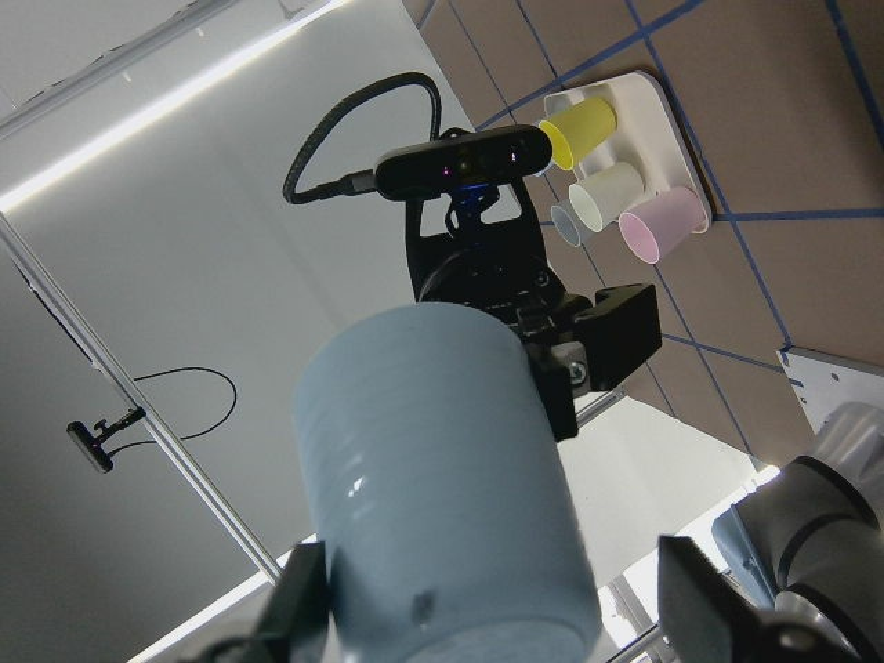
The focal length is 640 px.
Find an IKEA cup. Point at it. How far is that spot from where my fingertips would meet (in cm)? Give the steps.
Where the fingertips would meet: pixel (492, 562), depth ~ 16.0 cm
IKEA cup: pixel (658, 224), depth ~ 79.0 cm
Forward = object depth - fingertip depth = 79.0 - 16.0 = 63.0 cm
Right of the fingertips ~ 25.0 cm
Down from the fingertips ~ -19.0 cm
Distance = sqrt(forward**2 + right**2 + down**2) = sqrt(63.0**2 + 25.0**2 + (-19.0)**2) = 70.4 cm
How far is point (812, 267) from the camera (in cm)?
69.5
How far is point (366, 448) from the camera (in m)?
0.146
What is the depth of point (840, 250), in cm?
64.5
